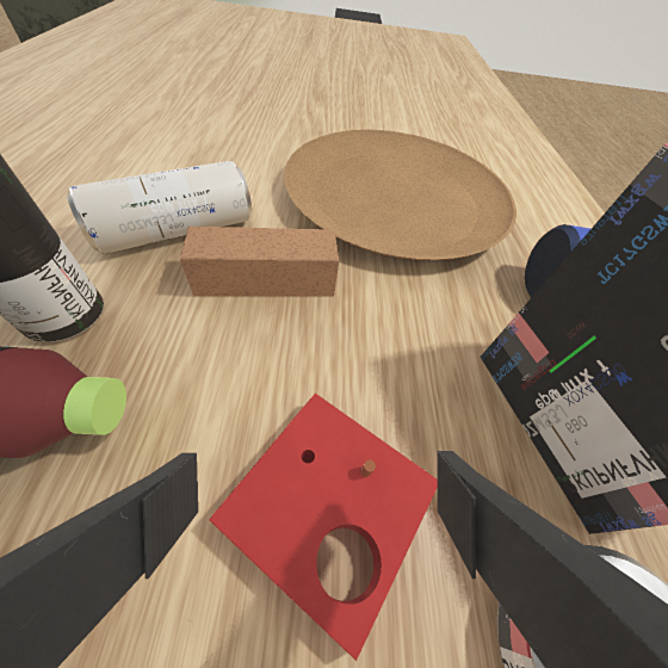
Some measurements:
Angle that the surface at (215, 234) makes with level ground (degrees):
0
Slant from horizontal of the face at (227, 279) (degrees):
90
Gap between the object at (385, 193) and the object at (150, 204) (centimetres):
4
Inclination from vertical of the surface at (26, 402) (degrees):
51
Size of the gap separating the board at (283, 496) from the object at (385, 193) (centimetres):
14
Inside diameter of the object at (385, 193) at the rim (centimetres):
25
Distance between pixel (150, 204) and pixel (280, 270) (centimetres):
12
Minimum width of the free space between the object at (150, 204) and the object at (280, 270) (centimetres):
3
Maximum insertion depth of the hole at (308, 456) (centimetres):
1
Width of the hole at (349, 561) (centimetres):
3
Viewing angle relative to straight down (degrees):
36
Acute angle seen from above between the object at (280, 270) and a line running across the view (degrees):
5
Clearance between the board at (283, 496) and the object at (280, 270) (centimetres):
10
